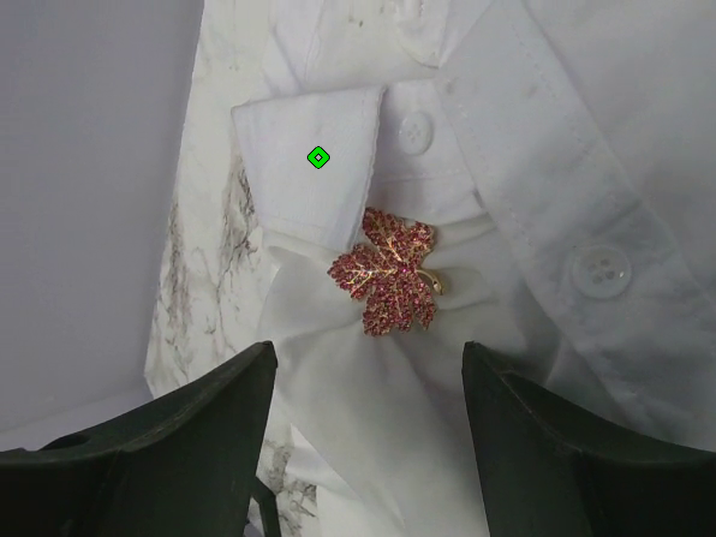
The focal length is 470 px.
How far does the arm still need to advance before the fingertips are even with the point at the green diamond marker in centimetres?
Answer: 4.8cm
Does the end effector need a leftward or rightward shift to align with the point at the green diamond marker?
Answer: left
